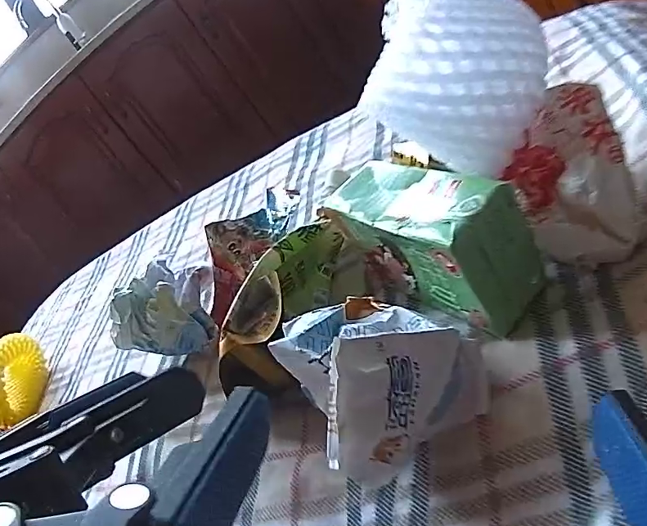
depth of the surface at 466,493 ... 14.2 centimetres.
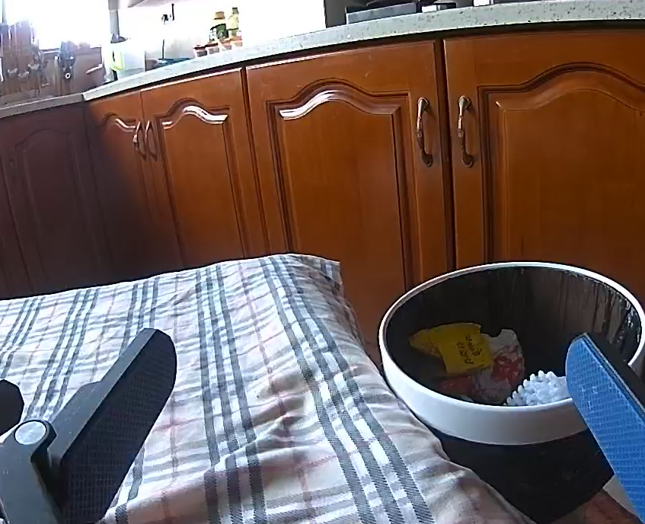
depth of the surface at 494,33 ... 60.8 centimetres.
